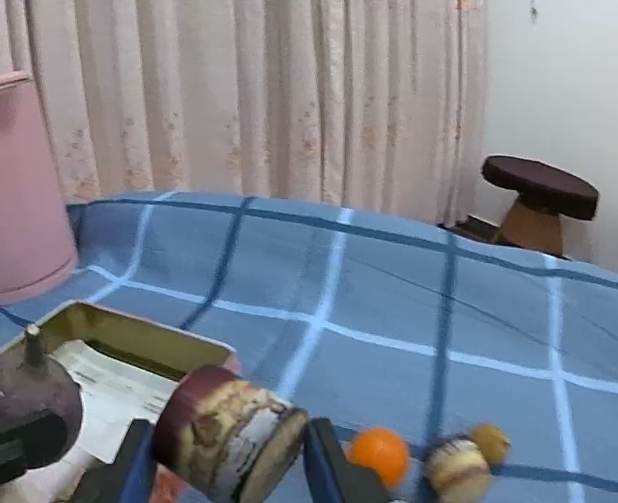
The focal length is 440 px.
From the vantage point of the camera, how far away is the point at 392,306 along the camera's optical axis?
36.9cm

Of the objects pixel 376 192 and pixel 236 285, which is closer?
pixel 236 285

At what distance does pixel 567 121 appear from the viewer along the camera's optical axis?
2.052 metres

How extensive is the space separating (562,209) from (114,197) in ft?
6.253

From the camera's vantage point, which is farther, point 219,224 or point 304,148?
point 304,148

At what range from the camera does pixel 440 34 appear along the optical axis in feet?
6.309

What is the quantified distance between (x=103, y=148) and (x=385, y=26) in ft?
4.033

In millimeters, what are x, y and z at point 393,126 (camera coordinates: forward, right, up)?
(1873, 388, 559)

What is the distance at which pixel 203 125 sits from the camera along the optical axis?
124.7 centimetres

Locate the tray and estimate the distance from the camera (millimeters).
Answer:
[98, 326], 295 millimeters

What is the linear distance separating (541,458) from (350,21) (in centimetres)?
159.2

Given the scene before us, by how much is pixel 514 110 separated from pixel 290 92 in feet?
5.060

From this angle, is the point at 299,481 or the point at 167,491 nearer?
the point at 167,491

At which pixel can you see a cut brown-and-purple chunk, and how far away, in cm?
(230, 450), 9.1 cm

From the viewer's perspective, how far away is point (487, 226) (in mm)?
2539

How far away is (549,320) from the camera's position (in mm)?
343

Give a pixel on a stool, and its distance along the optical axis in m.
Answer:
[538, 198], 1.804 m

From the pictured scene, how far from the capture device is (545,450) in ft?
0.794

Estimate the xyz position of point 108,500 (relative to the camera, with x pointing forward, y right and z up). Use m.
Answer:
(0.070, -0.039, -0.050)

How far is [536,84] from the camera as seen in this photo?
6.910ft
